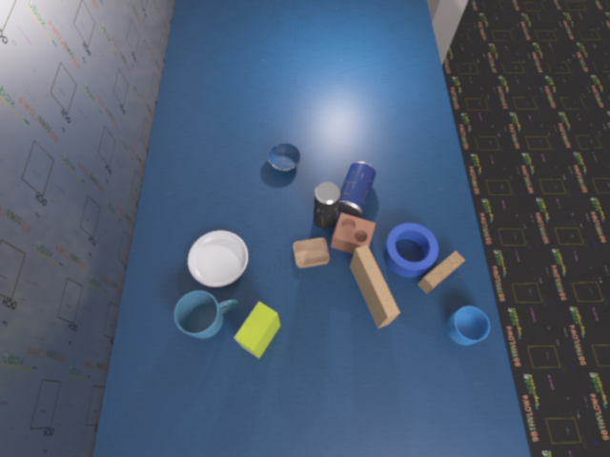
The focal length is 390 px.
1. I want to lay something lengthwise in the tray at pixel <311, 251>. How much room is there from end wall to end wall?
About 0.07 m
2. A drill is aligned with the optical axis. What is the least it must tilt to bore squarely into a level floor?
About 25 degrees
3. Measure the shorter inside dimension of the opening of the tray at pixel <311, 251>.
About 0.06 m
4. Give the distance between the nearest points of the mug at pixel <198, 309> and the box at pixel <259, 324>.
About 0.05 m
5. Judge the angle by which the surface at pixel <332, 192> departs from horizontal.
About 1 degree
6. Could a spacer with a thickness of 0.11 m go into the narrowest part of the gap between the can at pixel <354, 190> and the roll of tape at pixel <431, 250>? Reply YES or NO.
NO
